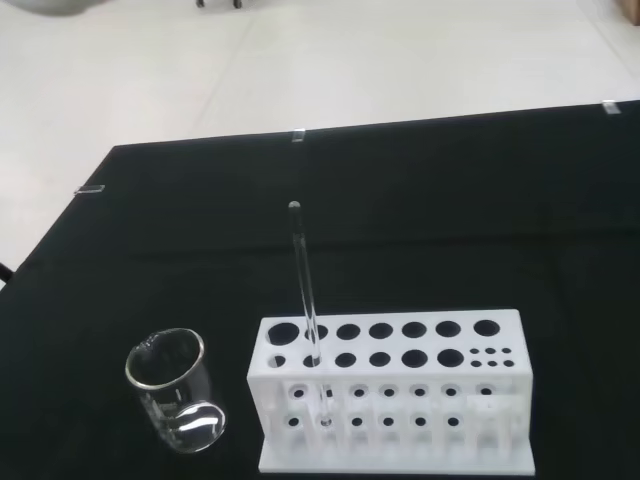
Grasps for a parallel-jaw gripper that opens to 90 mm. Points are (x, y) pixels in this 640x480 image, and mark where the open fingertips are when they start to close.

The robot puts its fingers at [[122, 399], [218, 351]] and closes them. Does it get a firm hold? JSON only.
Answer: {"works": true}

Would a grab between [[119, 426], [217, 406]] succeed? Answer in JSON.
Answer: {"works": false, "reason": "slips"}

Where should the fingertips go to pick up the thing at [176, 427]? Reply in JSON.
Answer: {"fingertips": [[124, 401], [220, 356]]}

